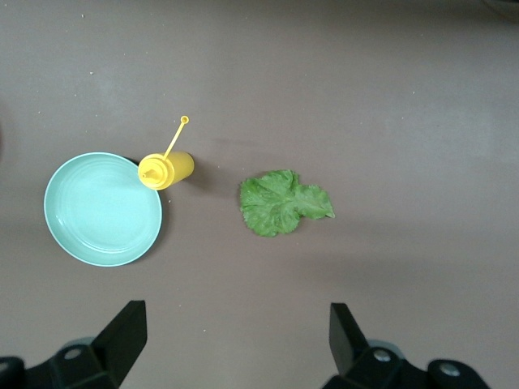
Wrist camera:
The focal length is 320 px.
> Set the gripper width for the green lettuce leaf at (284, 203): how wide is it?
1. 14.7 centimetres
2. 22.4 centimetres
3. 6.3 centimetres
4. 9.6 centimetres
1. 14.7 centimetres
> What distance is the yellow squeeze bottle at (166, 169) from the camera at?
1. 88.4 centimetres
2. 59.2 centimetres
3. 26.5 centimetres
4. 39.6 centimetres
4. 39.6 centimetres
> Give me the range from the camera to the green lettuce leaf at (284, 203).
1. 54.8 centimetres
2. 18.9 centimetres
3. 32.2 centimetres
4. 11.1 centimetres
1. 54.8 centimetres
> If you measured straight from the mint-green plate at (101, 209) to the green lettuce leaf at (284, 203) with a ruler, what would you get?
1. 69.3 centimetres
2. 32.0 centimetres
2. 32.0 centimetres
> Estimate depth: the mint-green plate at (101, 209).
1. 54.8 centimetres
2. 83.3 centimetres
1. 54.8 centimetres
